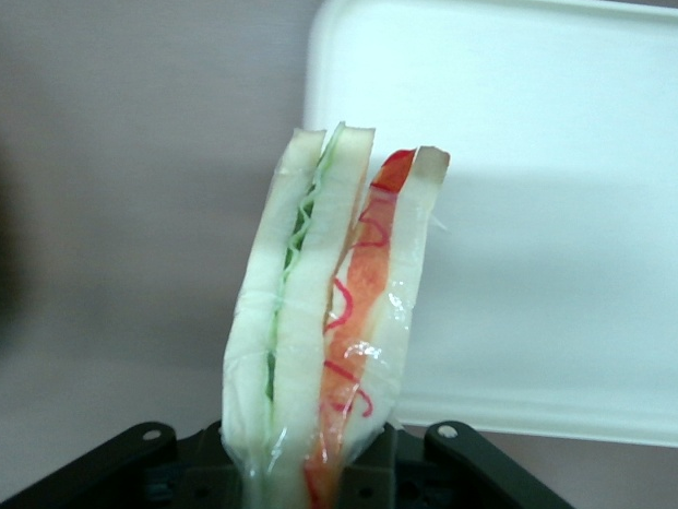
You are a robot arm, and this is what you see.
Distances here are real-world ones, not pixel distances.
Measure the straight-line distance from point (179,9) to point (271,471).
233 mm
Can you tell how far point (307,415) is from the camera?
99 mm
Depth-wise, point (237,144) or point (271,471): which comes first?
Point (271,471)
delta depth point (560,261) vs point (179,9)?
42 mm
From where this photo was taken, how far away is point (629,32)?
227 mm
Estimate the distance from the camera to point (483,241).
265 mm
